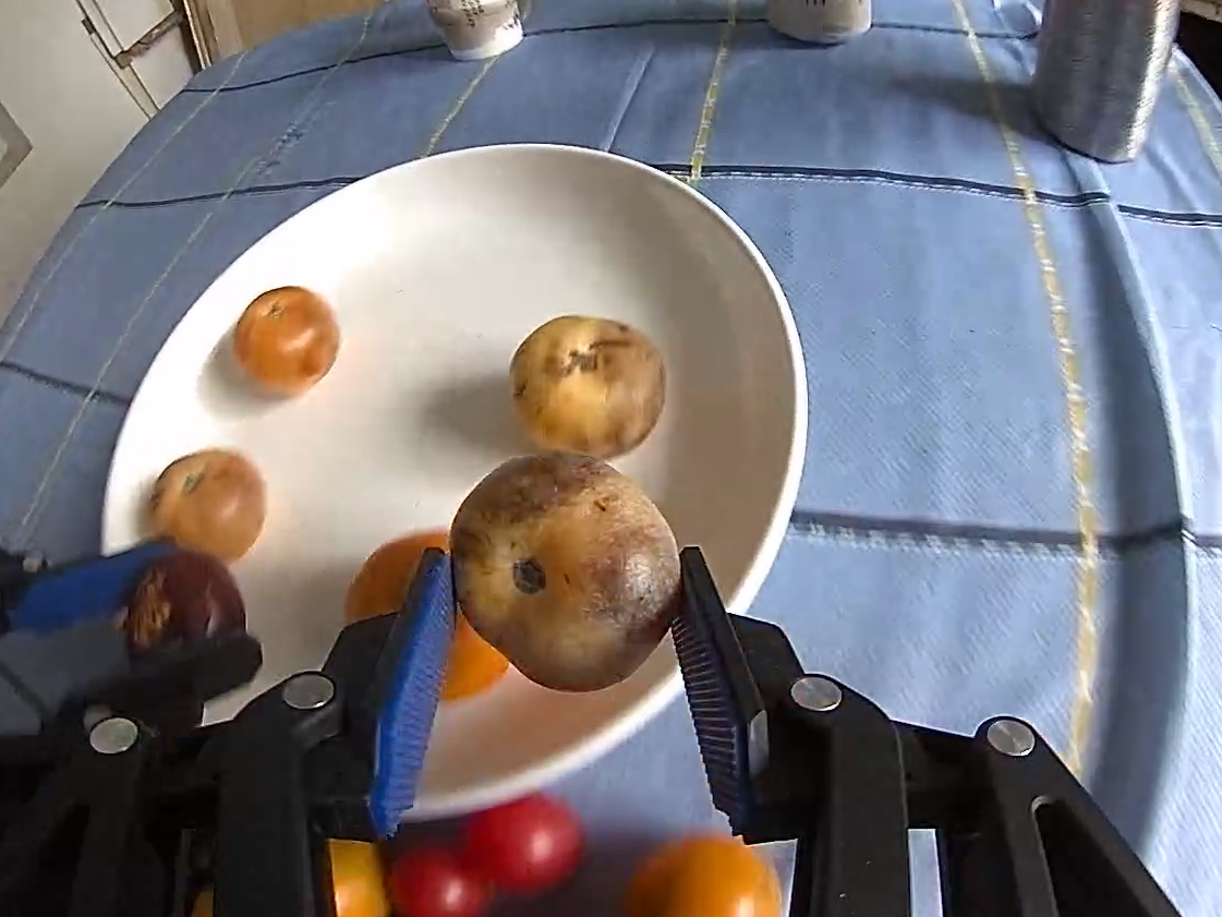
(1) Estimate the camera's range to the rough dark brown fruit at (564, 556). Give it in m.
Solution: 0.107 metres
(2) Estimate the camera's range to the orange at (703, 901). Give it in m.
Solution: 0.114 metres
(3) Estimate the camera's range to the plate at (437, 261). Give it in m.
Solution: 0.281 metres
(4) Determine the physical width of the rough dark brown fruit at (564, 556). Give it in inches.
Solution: 1.6 inches
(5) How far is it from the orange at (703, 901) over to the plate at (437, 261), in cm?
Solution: 25.2 centimetres
